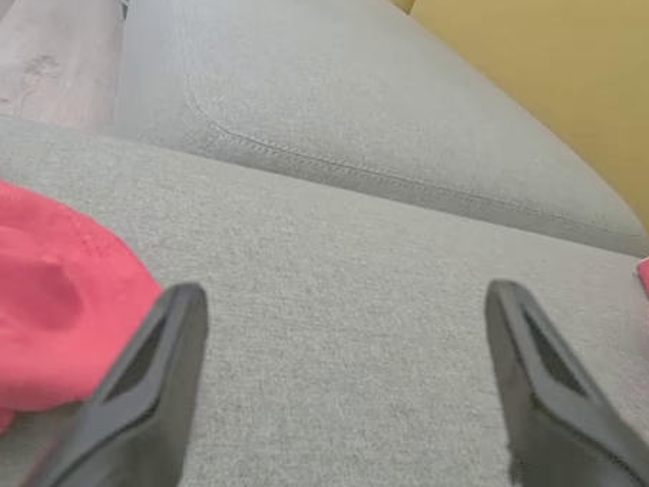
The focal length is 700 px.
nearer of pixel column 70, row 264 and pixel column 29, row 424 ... pixel column 29, row 424
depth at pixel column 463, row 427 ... 10.4 inches
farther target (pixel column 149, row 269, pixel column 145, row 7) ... pixel column 145, row 7
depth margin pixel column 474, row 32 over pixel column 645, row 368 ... 39.5 inches
